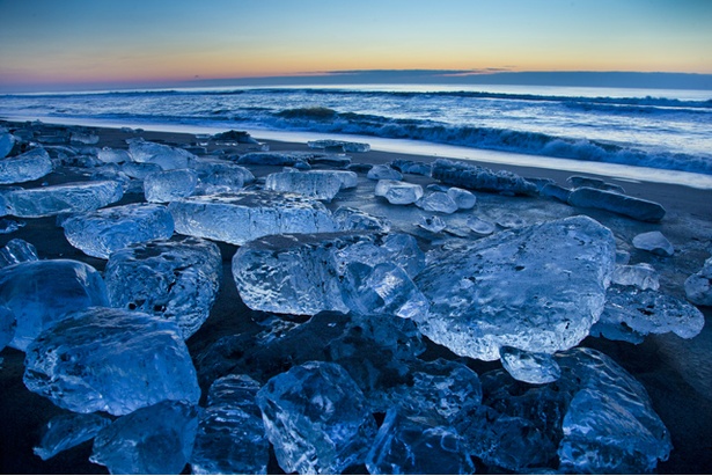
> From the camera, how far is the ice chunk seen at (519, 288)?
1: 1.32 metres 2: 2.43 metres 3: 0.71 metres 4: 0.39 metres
1
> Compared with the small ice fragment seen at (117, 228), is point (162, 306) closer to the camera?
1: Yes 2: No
1
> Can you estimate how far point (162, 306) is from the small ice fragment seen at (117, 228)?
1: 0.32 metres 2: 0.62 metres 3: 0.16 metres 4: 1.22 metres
2
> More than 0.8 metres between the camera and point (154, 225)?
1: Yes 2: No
1
